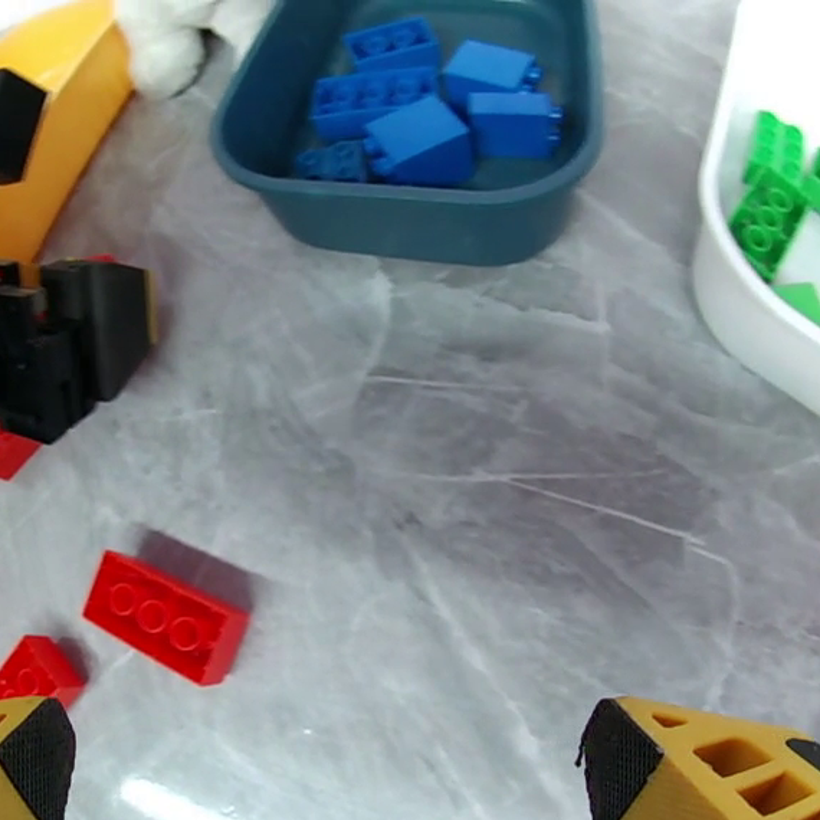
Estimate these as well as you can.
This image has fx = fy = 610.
If the green bricks at (771, 216) and the blue bricks at (423, 144) swapped places, which one would move leftward in the picture, the blue bricks at (423, 144) or the green bricks at (771, 216)? The green bricks.
If a scanner moves across this frame left to right, which of the green bricks at (771, 216) or the blue bricks at (423, 144) gets scanned earlier? The blue bricks.
